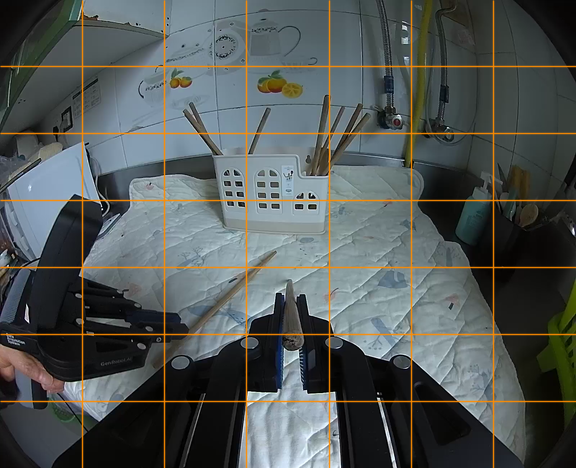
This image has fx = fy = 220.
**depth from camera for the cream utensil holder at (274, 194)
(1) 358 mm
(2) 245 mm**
(1)

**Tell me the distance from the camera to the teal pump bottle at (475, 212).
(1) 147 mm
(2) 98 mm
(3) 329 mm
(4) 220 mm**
(3)

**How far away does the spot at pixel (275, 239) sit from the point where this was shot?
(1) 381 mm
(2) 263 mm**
(1)

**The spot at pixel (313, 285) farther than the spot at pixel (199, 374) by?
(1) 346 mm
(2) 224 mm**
(2)

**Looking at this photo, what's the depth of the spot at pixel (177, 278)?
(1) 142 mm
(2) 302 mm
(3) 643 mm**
(2)

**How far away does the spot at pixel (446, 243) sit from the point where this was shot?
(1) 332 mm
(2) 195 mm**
(1)

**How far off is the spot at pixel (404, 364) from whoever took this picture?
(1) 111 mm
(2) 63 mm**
(2)

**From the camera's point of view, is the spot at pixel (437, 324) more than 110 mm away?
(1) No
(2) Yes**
(2)

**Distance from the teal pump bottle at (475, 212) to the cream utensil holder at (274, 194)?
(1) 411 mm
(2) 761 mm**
(1)

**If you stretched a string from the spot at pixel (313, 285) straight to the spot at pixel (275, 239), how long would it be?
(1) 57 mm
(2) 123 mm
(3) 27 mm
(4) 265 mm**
(2)

